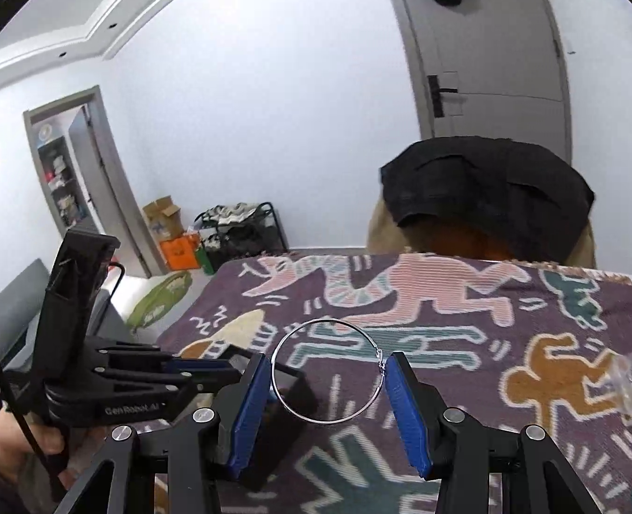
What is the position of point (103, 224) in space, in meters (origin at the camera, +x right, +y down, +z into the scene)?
(-2.390, -0.435, 2.600)

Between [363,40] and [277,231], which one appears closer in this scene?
[363,40]

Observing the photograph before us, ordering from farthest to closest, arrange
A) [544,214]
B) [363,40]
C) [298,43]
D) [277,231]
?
[277,231]
[298,43]
[363,40]
[544,214]

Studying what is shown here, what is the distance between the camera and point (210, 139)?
6.198 feet

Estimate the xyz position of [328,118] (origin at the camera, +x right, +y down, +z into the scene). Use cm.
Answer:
(6.7, -81.4, 154.9)

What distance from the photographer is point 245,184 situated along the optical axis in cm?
200.0

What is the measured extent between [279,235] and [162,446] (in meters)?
2.038

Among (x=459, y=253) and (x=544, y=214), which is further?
(x=459, y=253)

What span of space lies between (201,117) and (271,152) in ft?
2.086

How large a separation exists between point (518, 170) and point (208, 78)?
1955mm

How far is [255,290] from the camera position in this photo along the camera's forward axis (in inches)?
19.68

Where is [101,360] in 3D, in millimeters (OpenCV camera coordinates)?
(-150, 66, 150)

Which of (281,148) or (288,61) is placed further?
(281,148)

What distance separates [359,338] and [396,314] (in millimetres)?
64

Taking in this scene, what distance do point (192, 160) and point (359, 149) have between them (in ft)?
4.293

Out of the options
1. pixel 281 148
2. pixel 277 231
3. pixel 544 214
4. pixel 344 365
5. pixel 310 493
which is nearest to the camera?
pixel 310 493

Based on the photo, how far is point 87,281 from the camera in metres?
0.117

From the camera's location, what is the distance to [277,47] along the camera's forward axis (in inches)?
54.79

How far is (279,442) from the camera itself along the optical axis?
21.9 centimetres

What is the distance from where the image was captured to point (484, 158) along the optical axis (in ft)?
1.681

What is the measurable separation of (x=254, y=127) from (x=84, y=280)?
6.085 feet

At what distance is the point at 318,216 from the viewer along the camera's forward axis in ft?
6.304

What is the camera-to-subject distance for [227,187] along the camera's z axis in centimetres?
206.4
